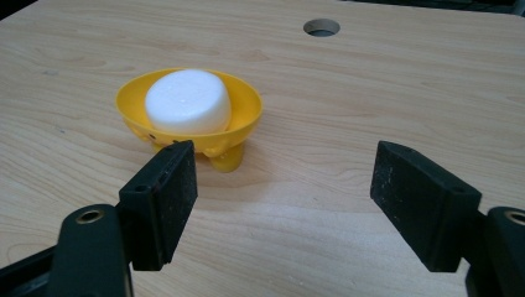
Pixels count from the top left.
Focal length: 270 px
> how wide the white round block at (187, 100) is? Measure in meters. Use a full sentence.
The real-world width of the white round block at (187, 100) is close to 0.064 meters.
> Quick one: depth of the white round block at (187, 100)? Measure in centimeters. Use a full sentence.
The white round block at (187, 100) appears at a camera distance of 20.2 centimeters.
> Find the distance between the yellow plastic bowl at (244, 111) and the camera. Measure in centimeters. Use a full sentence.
Seen from the camera, the yellow plastic bowl at (244, 111) lies at a depth of 22.3 centimeters.
